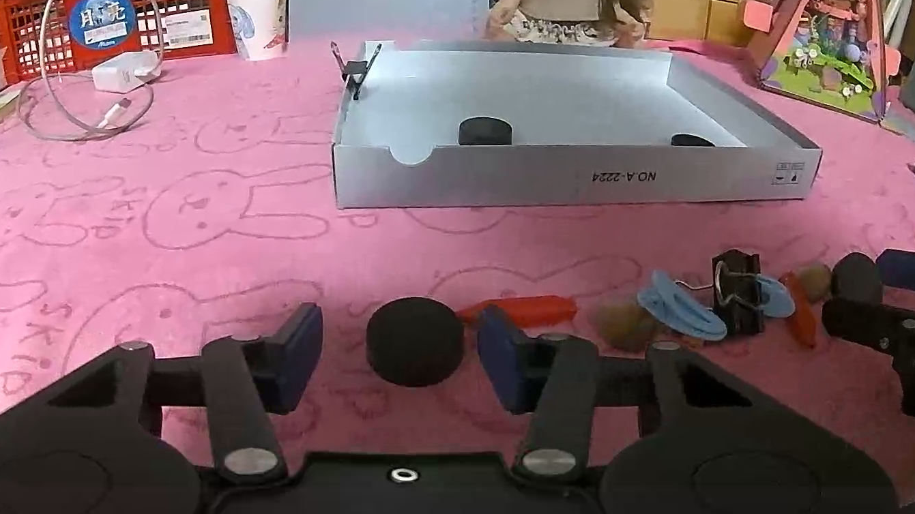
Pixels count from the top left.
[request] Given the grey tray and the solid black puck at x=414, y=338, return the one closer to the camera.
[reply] the solid black puck
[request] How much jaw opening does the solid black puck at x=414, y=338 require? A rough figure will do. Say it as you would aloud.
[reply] three centimetres
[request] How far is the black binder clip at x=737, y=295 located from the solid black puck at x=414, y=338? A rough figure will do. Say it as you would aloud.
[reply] thirteen centimetres
